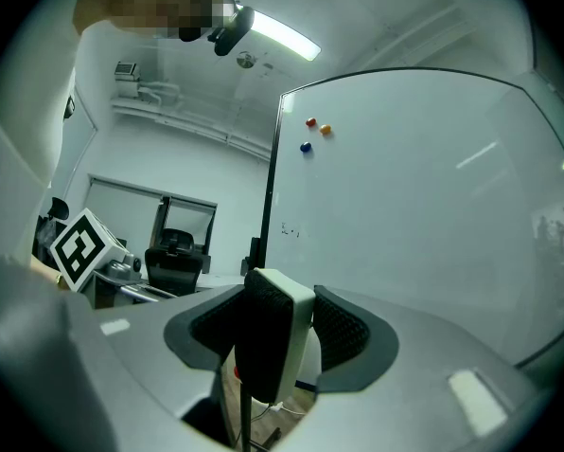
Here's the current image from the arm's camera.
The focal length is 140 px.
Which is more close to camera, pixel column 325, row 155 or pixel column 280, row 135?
pixel column 325, row 155
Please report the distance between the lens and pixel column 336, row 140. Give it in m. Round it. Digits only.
0.3
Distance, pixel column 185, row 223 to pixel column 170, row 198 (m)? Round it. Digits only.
0.4
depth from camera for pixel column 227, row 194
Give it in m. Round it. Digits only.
2.1
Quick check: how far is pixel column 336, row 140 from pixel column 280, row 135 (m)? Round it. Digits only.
0.2
